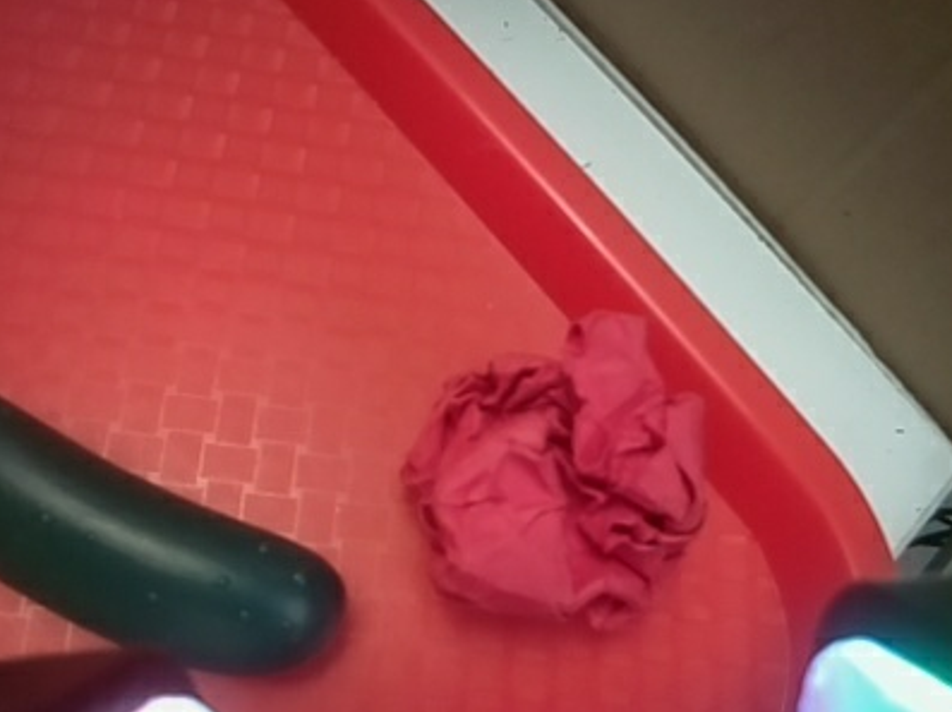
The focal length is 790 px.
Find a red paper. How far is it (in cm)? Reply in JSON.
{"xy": [552, 473], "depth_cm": 12.6}
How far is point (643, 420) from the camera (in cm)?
12.5
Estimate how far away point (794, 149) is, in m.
0.174
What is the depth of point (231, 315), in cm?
15.7
